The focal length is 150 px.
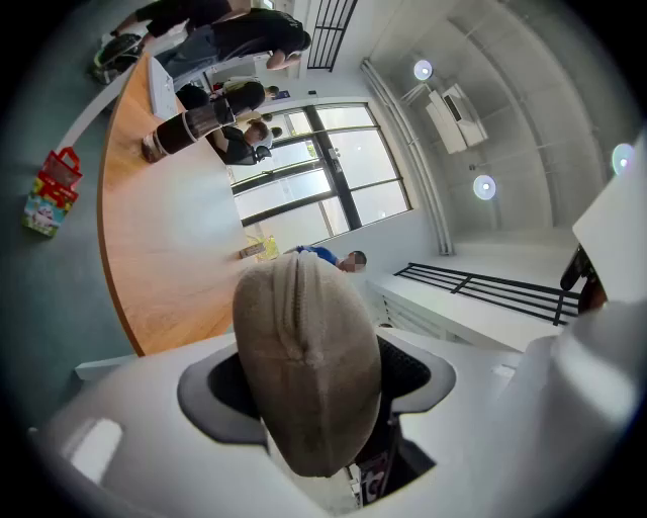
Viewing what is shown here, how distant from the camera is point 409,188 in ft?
11.631

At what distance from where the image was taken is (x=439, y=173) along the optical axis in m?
3.070

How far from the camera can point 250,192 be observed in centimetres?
306.9

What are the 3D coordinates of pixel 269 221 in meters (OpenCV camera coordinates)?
(-1.183, -0.764, 3.176)

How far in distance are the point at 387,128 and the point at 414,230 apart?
290.4 centimetres

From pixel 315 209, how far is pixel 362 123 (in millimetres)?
2964

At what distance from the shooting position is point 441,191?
3.113m

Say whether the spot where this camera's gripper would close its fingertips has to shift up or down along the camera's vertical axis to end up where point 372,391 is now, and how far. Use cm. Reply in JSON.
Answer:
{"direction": "down", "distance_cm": 3.3}

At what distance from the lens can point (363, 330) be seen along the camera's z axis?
0.283ft

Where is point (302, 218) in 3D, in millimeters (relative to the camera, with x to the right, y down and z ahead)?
(-469, -854, 3340)

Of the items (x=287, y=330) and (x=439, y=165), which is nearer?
(x=287, y=330)

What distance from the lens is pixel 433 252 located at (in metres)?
3.807

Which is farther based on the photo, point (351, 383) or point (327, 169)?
point (327, 169)

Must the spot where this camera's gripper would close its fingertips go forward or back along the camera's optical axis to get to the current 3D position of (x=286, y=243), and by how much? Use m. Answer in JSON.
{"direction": "forward", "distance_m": 3.188}

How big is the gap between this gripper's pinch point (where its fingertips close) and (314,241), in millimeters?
3360

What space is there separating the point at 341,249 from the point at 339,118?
3538 millimetres

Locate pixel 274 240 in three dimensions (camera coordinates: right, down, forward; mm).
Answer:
(-1077, -346, 3237)

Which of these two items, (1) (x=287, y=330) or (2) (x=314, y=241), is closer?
(1) (x=287, y=330)

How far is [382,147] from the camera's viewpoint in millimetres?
3675

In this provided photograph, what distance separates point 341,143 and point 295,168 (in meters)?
1.395

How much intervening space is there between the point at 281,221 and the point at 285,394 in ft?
11.149

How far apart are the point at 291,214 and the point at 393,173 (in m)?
3.112

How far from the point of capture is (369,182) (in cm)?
366.5

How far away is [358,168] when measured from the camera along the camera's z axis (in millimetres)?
3558

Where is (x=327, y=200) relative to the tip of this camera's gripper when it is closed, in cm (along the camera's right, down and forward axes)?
(6.9, -134.5, 333.0)
